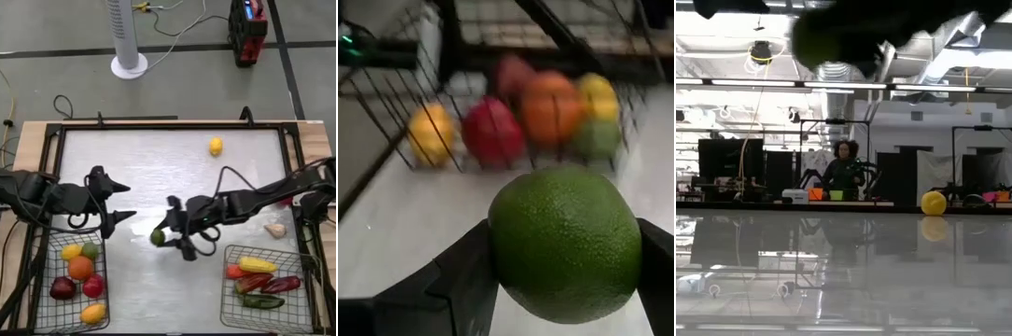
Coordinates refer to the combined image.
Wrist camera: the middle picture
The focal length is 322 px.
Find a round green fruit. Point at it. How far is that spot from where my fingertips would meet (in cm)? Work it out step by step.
Where the fingertips would meet: pixel (567, 233), depth: about 10.9 cm
Round green fruit: pixel (566, 242), depth: about 8.2 cm
Forward = object depth - fingertip depth = 8.2 - 10.9 = -2.7 cm
Right of the fingertips: about -0.3 cm
Down from the fingertips: about -0.2 cm
Total distance = sqrt(forward^2 + right^2 + down^2) = sqrt((-2.7)^2 + (-0.3)^2 + (-0.2)^2) = 2.7 cm
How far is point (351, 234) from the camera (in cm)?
32.7
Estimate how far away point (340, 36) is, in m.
0.550
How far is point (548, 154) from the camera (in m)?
0.372
